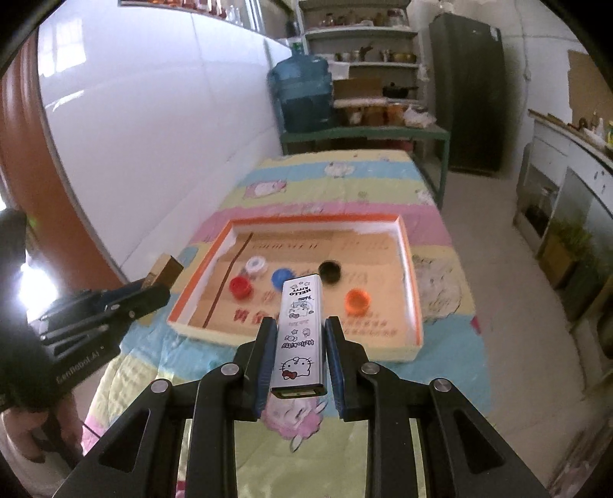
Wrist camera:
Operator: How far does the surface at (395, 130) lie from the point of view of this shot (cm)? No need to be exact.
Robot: The depth is 88 cm.
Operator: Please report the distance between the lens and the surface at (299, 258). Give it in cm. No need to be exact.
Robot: Around 35 cm.
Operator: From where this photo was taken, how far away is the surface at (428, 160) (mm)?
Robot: 1857 mm or so.
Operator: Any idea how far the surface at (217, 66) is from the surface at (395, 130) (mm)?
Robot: I'd say 779 mm.
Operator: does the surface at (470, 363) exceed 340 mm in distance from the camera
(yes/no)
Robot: no
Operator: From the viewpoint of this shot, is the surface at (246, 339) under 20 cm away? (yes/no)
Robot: no
